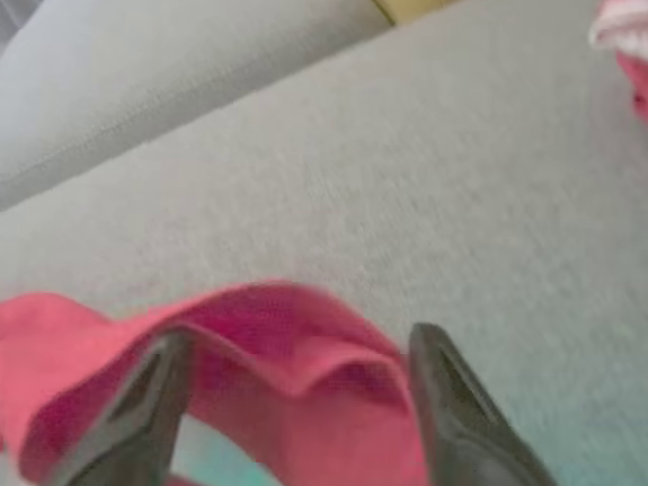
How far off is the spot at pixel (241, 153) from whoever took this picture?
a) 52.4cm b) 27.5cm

b

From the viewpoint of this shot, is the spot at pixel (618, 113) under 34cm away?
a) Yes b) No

a

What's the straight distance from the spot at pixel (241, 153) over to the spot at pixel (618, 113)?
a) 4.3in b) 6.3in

b

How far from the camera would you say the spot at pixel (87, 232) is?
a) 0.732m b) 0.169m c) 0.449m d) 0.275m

d

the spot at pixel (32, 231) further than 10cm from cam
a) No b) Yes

b

